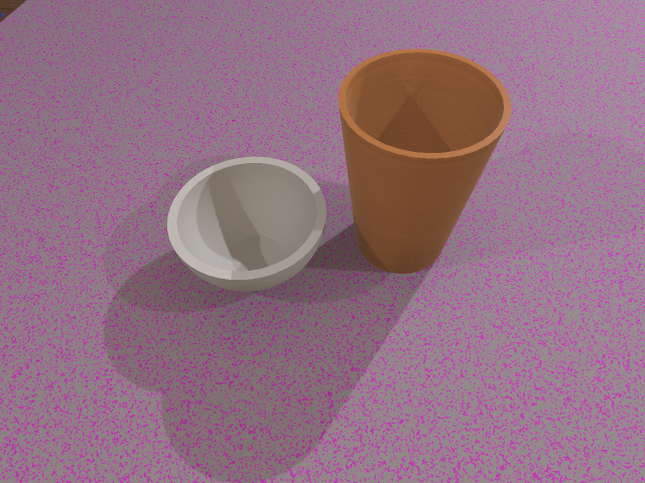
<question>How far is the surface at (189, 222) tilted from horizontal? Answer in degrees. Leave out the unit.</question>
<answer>71</answer>
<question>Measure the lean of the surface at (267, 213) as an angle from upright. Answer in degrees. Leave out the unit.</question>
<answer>39</answer>
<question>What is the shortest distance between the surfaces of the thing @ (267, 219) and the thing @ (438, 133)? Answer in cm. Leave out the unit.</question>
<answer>1.4</answer>
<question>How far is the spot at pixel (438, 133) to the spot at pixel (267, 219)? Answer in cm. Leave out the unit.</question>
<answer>10.9</answer>
